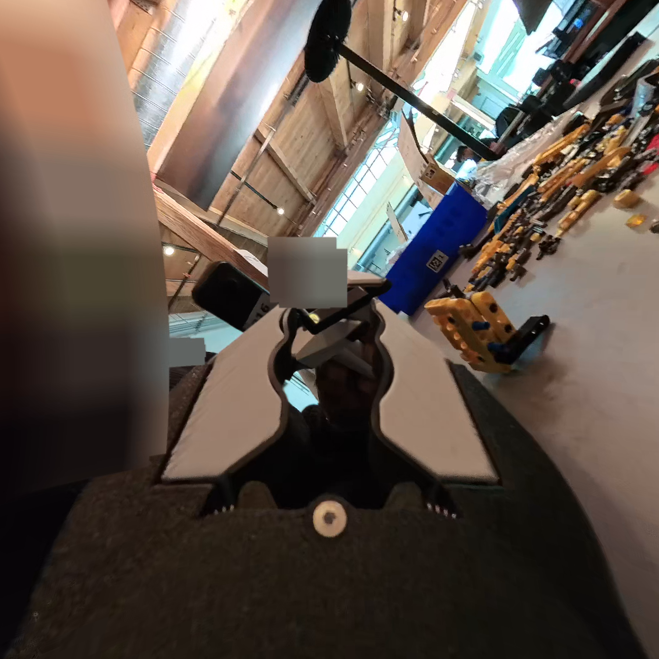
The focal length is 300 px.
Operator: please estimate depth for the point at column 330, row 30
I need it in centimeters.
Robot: 158.2 centimetres or so.
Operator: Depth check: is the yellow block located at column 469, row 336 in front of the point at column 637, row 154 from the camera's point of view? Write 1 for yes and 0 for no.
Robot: 1
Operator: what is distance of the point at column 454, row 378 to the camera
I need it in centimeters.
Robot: Its depth is about 8.7 centimetres.
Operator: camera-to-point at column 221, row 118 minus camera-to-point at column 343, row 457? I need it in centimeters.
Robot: The point at column 221, row 118 is 213.1 centimetres farther back.
